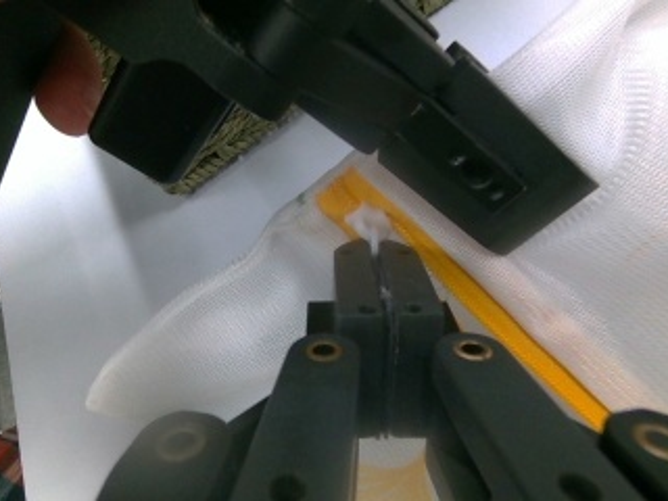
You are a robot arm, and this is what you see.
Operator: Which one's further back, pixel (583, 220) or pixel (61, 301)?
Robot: Pixel (61, 301).
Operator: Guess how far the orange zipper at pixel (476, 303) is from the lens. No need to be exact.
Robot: 0.13 m.
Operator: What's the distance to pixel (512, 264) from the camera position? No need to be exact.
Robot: 0.14 m.
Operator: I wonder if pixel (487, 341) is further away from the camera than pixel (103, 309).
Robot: No.
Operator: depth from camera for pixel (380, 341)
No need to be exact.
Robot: 0.08 m.
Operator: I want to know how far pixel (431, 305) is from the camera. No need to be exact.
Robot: 0.08 m.
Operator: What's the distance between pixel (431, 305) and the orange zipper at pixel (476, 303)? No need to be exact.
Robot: 0.05 m.
